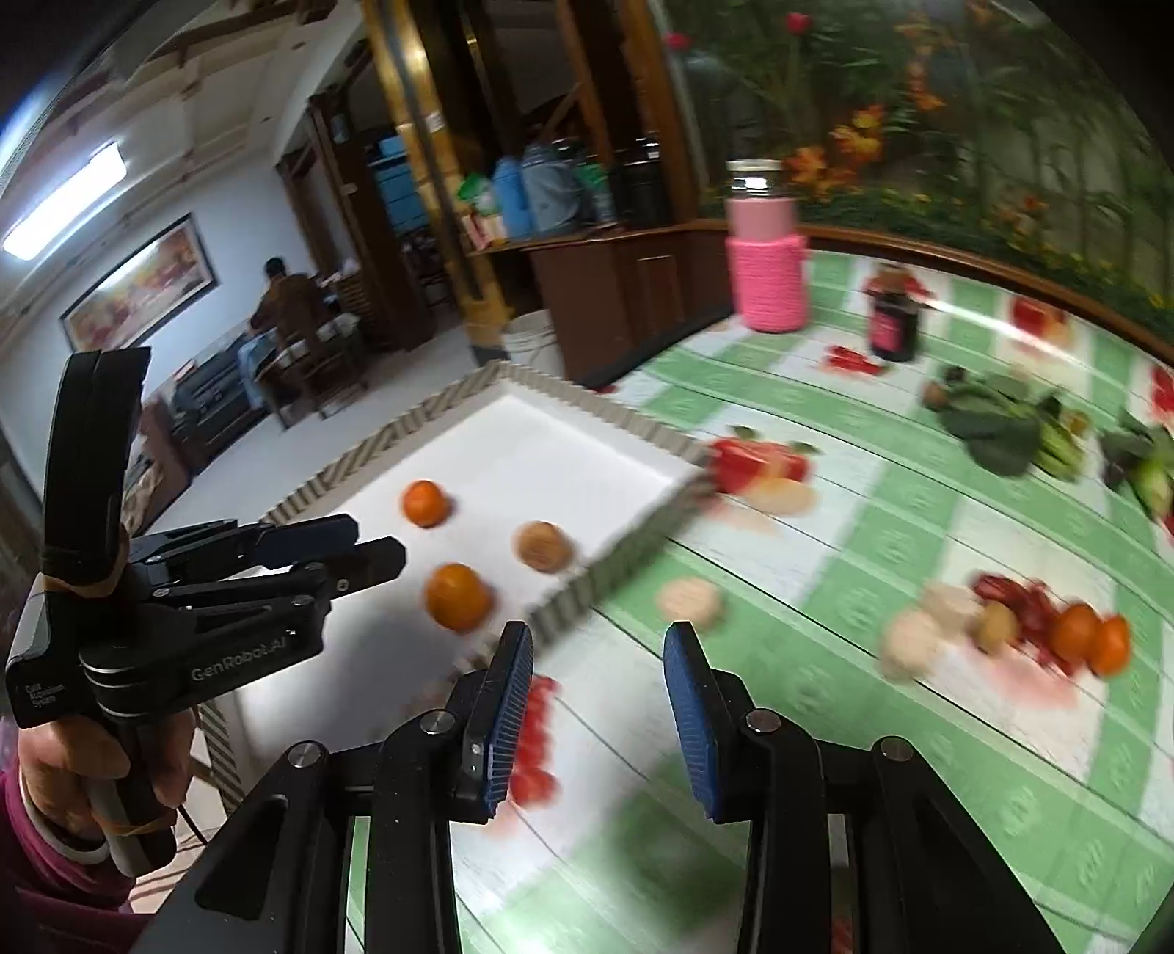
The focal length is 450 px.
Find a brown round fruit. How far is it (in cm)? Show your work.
Location: (540, 544)
Opposite edges: (514, 547), (571, 547)
Apparent span = 571 - 514 = 57 px
Actual span ~ 3.1 cm
Depth = focal length * actual span / apparent span = 450 * 3.1 / 57 = 24.5 cm
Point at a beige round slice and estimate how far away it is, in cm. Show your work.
Location: (690, 597)
Opposite edges: (658, 593), (721, 608)
Apparent span = sqrt((721 - 658)**2 + (608 - 593)**2) = 65 px
Actual span ~ 3.1 cm
Depth = focal length * actual span / apparent span = 450 * 3.1 / 65 = 21.5 cm
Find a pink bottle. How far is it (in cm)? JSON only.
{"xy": [764, 246], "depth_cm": 35.8}
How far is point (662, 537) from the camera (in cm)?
24.3
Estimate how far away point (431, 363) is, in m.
2.931
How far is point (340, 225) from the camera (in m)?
3.357
